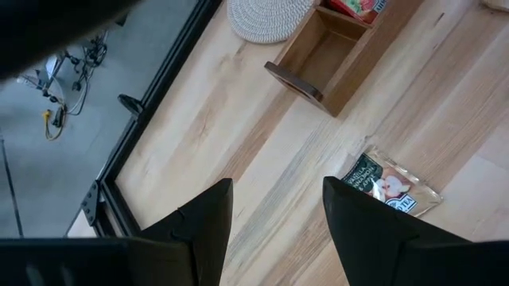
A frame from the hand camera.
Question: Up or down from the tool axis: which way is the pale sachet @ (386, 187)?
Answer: Down

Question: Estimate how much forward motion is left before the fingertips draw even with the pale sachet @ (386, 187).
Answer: ~0.116 meters

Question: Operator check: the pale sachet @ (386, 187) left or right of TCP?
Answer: Right

